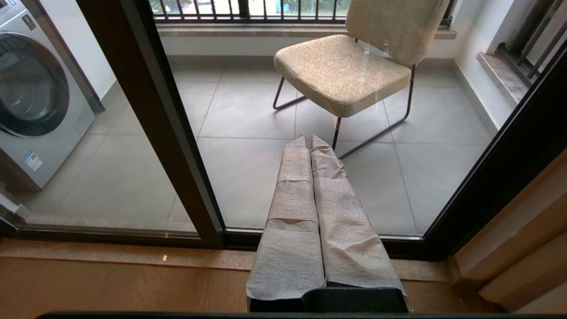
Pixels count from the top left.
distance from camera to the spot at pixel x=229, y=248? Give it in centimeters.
122.8cm

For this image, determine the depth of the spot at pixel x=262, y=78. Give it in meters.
1.940m

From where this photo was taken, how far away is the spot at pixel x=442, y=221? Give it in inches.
38.5in

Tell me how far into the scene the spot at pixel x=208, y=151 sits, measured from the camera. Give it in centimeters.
154.9cm

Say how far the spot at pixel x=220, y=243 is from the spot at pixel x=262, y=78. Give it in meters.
1.188m

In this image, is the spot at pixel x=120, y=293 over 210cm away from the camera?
no

